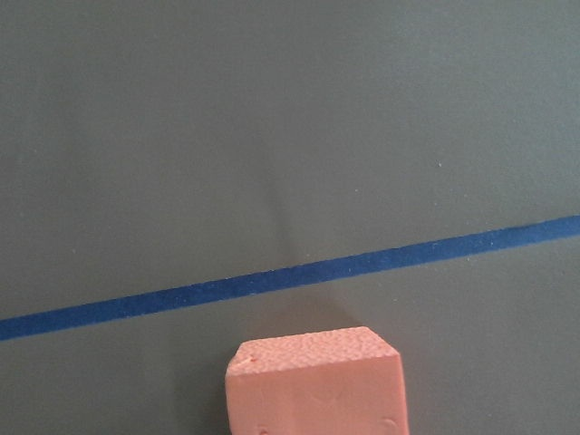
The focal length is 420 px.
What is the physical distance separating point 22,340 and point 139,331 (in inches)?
2.19

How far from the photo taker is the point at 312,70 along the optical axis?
0.214 metres

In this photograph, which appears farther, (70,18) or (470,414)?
(70,18)

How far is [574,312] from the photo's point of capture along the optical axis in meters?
0.201

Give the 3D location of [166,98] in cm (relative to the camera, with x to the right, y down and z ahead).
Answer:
(-6.2, -6.1, 21.2)

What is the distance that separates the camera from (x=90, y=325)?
199 mm

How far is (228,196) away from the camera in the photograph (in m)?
0.207

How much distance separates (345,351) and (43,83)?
0.195 m

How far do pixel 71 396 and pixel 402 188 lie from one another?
0.186m

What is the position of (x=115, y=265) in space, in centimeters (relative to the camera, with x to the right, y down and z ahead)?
(-8.4, 2.2, 20.3)

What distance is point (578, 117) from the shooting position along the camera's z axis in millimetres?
212

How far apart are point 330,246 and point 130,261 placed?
0.318 ft

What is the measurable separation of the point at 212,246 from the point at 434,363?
11.9cm

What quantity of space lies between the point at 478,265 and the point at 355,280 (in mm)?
60

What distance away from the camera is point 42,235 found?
0.669 ft

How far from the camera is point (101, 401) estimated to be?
195 millimetres

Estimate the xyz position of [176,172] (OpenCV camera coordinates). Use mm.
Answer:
(-56, -23, 208)

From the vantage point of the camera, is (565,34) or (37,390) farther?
(565,34)

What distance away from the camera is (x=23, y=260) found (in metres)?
0.203

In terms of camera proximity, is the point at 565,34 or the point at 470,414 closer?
the point at 470,414

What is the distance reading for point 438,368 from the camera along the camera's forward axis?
0.198m
